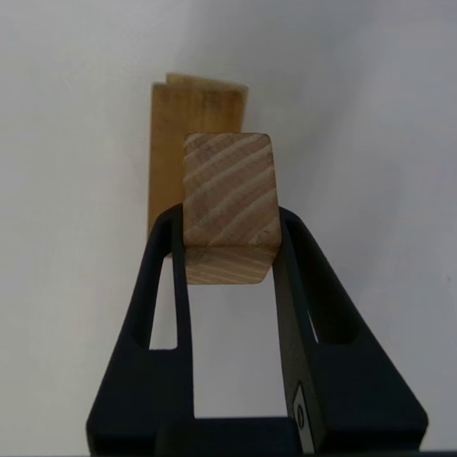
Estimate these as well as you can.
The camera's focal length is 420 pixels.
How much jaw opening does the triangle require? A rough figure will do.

approx. 25 millimeters

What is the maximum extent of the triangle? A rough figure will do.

approx. 45 millimeters

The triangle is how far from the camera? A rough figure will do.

approx. 109 millimeters

